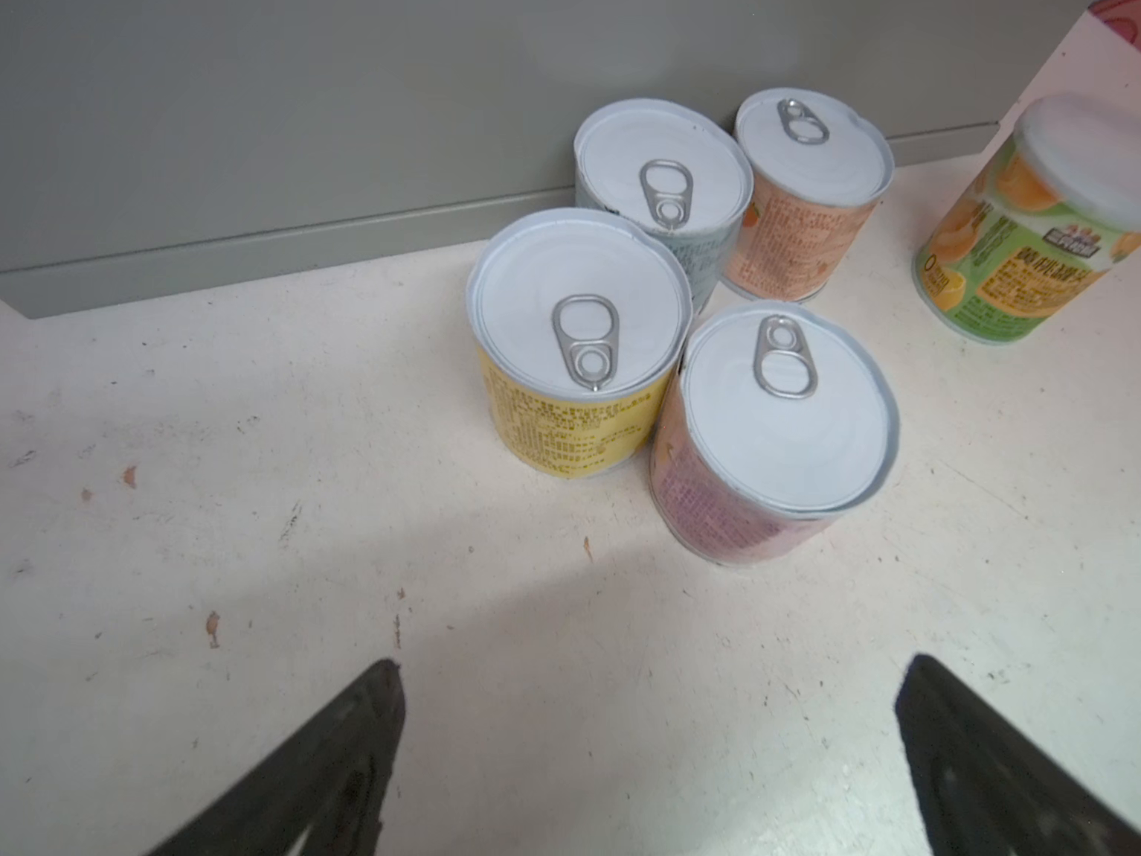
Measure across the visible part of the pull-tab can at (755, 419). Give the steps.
Real size ~ 7.1 cm
Edges: (697, 330), (825, 526)
Size in the image = sqrt((825 - 697)**2 + (526 - 330)**2) = 234 px
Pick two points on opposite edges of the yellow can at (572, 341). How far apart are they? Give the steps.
Real size ~ 7.1 cm
Edges: (481, 363), (692, 313)
Size in the image = sqrt((692 - 481)**2 + (363 - 313)**2) = 217 px
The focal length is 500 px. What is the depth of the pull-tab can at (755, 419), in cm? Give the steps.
Distance from the camera = focal length * real size / size in the image = 500 * 7.1 / 234 = 15.2 cm
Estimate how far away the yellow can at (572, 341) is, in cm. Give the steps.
Distance from the camera = focal length * real size / size in the image = 500 * 7.1 / 217 = 16.4 cm
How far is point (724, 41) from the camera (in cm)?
21.8
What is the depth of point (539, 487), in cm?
19.9
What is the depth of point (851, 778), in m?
0.171
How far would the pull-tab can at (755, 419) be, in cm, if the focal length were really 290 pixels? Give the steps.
Distance from the camera = focal length * real size / size in the image = 290 * 7.1 / 234 = 8.8 cm
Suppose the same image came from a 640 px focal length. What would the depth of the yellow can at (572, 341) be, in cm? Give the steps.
Distance from the camera = focal length * real size / size in the image = 640 * 7.1 / 217 = 20.9 cm
